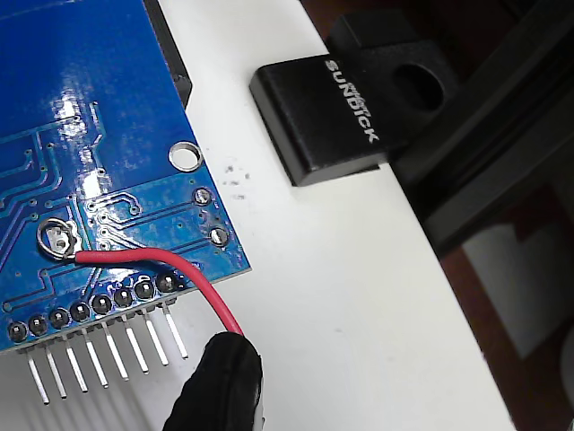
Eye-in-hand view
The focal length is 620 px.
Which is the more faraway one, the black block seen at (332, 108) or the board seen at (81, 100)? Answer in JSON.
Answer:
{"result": "black block"}
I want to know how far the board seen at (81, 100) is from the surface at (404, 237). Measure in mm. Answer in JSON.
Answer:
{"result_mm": 147}
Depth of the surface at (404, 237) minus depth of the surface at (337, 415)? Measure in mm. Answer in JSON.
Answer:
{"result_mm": 42}
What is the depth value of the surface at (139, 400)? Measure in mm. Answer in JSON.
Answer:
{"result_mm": 180}
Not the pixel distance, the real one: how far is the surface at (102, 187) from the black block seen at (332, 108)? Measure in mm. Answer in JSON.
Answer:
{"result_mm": 126}
